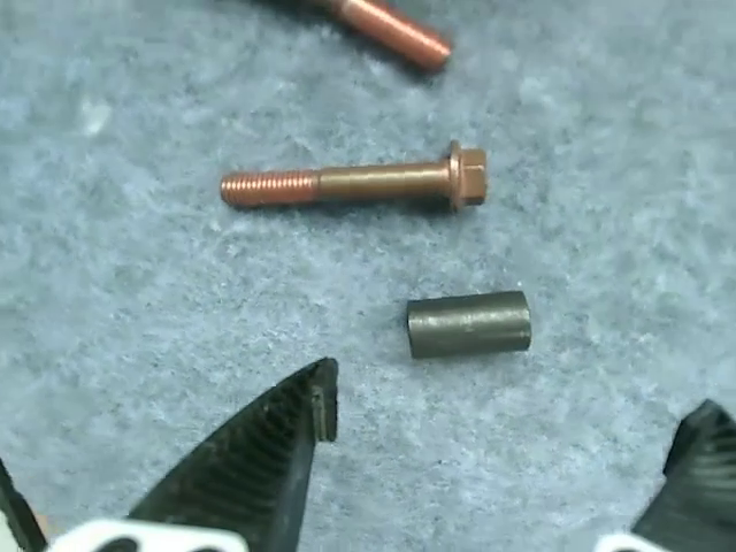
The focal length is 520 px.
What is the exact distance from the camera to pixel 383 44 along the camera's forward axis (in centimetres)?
14.1

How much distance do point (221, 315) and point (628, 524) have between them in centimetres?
14.9

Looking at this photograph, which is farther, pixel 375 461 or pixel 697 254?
pixel 375 461

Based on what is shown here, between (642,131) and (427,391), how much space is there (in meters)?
0.10

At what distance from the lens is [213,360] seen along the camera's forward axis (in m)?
0.17

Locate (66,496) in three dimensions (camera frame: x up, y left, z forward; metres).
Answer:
(-0.078, 0.112, 0.184)

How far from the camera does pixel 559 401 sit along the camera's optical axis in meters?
0.16

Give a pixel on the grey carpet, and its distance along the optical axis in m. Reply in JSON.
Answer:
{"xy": [115, 286], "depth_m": 0.164}

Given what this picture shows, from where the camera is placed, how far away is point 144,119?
0.493 feet

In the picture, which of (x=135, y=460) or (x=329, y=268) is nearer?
(x=329, y=268)

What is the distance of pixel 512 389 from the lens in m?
0.16

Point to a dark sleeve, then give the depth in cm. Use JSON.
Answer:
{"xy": [470, 323], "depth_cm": 14.4}

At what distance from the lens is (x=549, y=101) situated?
5.60 inches

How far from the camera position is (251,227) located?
0.16 metres

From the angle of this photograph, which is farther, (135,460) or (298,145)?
(135,460)

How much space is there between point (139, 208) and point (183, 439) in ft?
0.26

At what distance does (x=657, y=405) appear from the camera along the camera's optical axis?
6.35 inches

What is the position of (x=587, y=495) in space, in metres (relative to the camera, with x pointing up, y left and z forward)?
(-0.071, -0.067, 0.169)

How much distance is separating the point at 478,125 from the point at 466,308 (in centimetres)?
5.1
